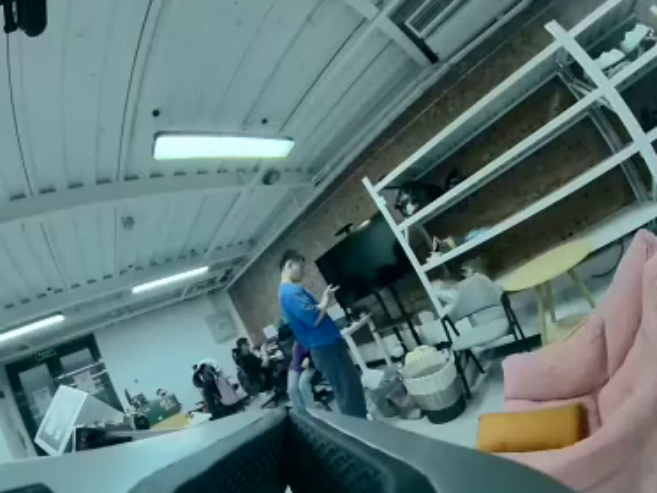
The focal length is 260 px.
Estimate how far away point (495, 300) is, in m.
1.751
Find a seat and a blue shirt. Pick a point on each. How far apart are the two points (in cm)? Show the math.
Seat: at (481, 303), depth ~ 185.7 cm
Blue shirt: at (298, 303), depth ~ 183.8 cm
Offset in the image plane ~ 147.2 cm
Depth offset = 185.7 - 183.8 = 1.9 cm
Total distance = sqrt(offset in the image plane**2 + depth offset**2) = sqrt(147.2**2 + 1.9**2) = 147.2 cm
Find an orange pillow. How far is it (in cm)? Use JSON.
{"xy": [516, 435], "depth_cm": 61.1}
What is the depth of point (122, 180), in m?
2.120
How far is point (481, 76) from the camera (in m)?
1.859
